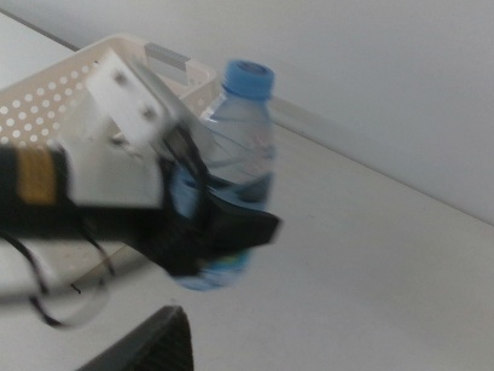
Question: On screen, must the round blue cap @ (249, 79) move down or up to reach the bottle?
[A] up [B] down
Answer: B

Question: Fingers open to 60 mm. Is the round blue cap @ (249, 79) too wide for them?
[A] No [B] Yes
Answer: A

